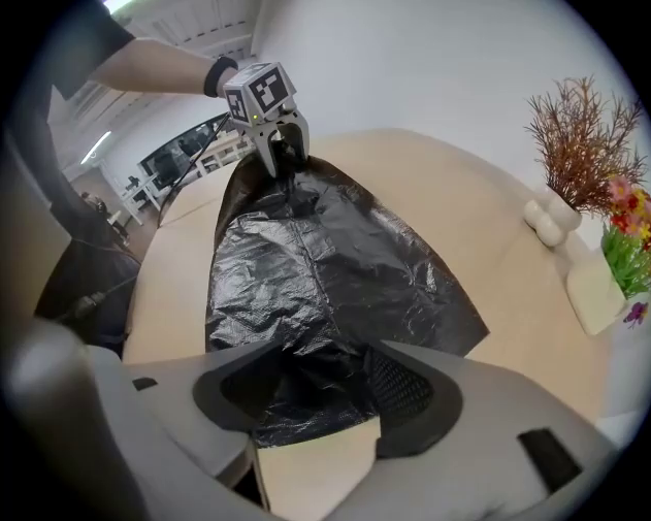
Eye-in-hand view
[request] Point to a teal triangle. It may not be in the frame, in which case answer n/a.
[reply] n/a
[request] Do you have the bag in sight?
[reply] Yes
